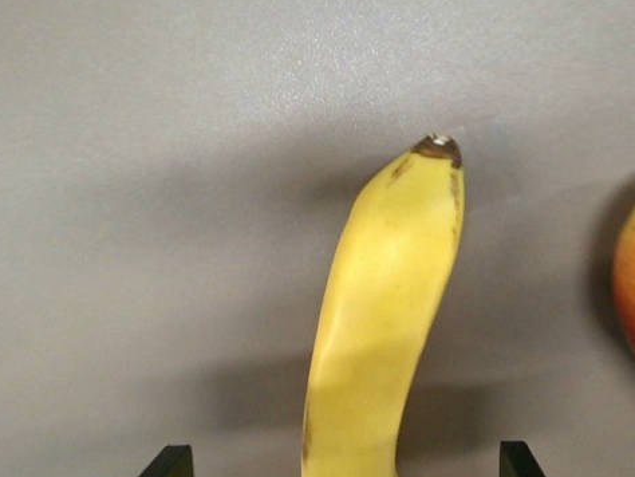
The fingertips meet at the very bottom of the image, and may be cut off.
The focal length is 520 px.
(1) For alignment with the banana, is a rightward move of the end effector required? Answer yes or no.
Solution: yes
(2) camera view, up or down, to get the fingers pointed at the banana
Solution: up
